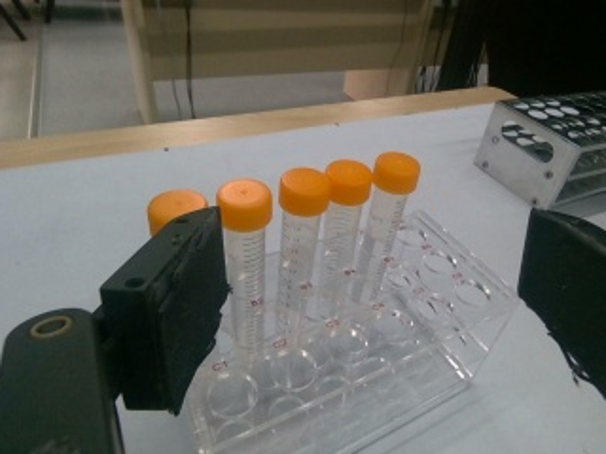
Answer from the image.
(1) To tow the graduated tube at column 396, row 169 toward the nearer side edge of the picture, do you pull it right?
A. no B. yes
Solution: B
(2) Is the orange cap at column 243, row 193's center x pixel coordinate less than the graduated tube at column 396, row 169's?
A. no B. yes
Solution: B
